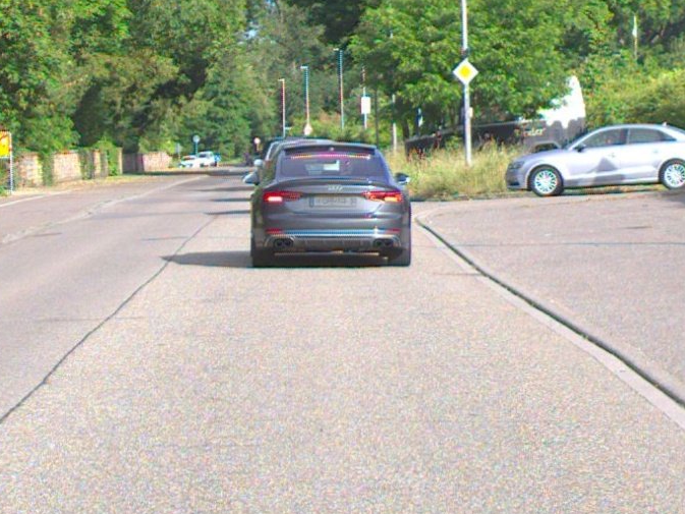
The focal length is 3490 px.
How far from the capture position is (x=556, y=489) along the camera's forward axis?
580 inches

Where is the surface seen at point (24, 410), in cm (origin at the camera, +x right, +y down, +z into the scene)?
(-176, 85, 1934)

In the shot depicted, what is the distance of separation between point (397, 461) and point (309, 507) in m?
1.96

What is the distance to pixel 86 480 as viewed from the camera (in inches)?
592

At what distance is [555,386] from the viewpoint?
20385mm

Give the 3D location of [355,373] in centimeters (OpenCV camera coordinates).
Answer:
(8, 72, 2184)

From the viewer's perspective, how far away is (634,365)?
2243 cm

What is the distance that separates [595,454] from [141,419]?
117 inches

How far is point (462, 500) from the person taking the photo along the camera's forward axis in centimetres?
1426

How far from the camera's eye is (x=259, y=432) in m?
17.5

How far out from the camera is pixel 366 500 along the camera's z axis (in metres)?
14.3

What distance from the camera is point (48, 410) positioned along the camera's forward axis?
19.1 m

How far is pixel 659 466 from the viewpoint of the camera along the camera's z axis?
15.8m

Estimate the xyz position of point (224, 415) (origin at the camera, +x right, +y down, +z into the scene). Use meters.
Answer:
(-0.63, 0.84, 18.58)

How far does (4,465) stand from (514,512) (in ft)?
9.62

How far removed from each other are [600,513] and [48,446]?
3.73 meters
